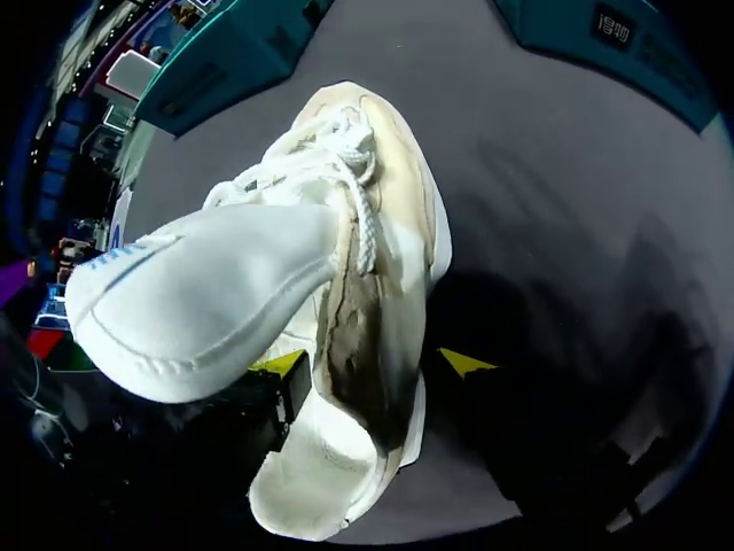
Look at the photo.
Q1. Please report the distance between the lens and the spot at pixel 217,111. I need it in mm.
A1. 300 mm.

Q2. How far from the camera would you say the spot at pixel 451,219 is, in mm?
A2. 160 mm.

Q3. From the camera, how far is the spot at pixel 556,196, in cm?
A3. 13.3 cm.

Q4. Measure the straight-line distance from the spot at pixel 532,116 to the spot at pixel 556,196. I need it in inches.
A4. 2.9 in.

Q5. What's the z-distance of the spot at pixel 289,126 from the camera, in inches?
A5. 8.8 in.

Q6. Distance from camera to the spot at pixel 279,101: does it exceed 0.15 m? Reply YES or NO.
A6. YES.

